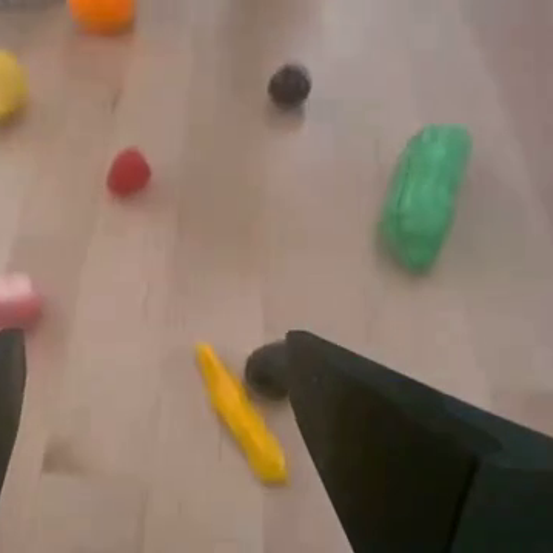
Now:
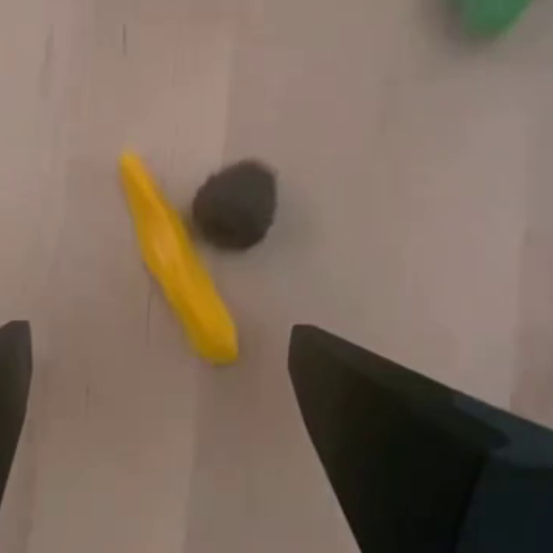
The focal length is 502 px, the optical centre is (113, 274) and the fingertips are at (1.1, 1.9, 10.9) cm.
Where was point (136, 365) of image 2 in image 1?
[213, 485]
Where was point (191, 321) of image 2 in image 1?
[249, 445]
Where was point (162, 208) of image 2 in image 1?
[225, 372]
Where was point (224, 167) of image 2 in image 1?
[264, 345]
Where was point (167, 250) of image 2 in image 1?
[230, 397]
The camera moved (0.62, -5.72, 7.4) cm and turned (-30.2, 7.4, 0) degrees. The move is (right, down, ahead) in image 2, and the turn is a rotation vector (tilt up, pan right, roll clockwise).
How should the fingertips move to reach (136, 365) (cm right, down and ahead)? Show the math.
In image 1: (213, 485)
Lens distortion: small
With the camera's turn undone = (213, 485) rotated by (30.2, -7.4, 0) degrees = (141, 207)
Disparity in y = 207 - 365 = -158 px
Pixels from centre = 207 - 274 = -67 px
Depth = (focal length · move down - pixels from centre · move ahead) / disparity = (502 · (-5.72) - (-67) · 7.4) / (-158) = (-2871.44 - (-495.8)) / (-158) = -2375.64 / (-158) = 15.0 cm
Right of the camera = (x - centre x) · depth / focal length = (136 - 113) · 15.0 / 502 = 0.7 cm
Down from the camera = (y - centre y) · depth / focal length = (365 - 274) · 15.0 / 502 = 2.7 cm
From the fingertips = (right, down, depth) - fingertips = (0.7, 2.7, 15.0) - (1.1, 1.9, 10.9) = (-0.4, 0.8, 4.1) cm
Between the fingers? no
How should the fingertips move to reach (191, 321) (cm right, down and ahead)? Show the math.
In image 1: (249, 445)
Lens distortion: small
With the camera's turn undone = (249, 445) rotated by (30.2, -7.4, 0) degrees = (177, 172)
Disparity in y = 172 - 321 = -149 px
Pixels from centre = 172 - 274 = -102 px
Depth = (focal length · move down - pixels from centre · move ahead) / disparity = (502 · (-5.72) - (-102) · 7.4) / (-149) = (-2871.44 - (-754.8)) / (-149) = -2116.64 / (-149) = 14.2 cm
Right of the camera = (x - centre x) · depth / focal length = (191 - 113) · 14.2 / 502 = 2.2 cm
Down from the camera = (y - centre y) · depth / focal length = (321 - 274) · 14.2 / 502 = 1.3 cm
From the fingertips = (right, down, depth) - fingertips = (2.2, 1.3, 14.2) - (1.1, 1.9, 10.9) = (1.1, -0.6, 3.3) cm
Between the fingers? no
